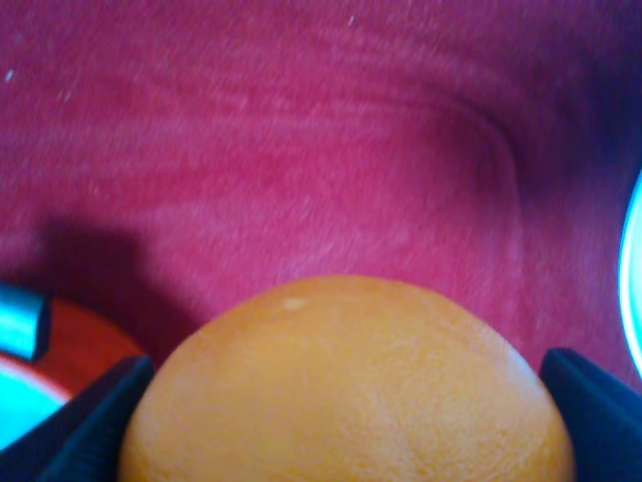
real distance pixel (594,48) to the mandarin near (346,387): 0.22 m
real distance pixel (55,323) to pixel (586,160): 0.24 m
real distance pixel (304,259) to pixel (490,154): 0.09 m
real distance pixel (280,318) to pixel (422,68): 0.19 m
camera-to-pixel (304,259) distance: 0.28 m
